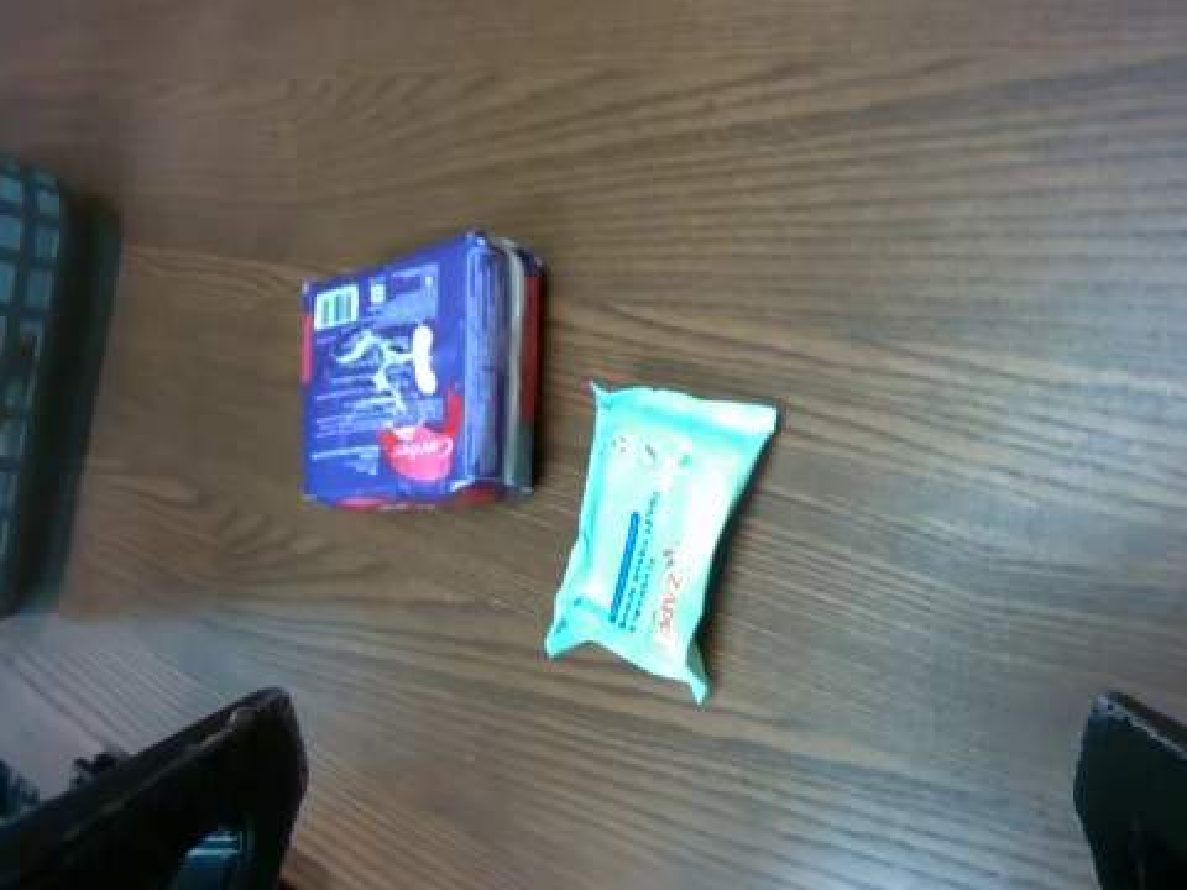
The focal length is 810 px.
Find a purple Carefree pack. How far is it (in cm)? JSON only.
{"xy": [421, 325], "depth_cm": 37.8}
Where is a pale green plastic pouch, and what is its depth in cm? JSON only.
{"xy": [678, 443], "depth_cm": 34.5}
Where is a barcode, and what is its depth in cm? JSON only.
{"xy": [337, 300], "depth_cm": 40.9}
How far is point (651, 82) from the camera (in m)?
0.396
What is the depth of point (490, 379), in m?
0.368
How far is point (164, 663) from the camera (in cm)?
54.9
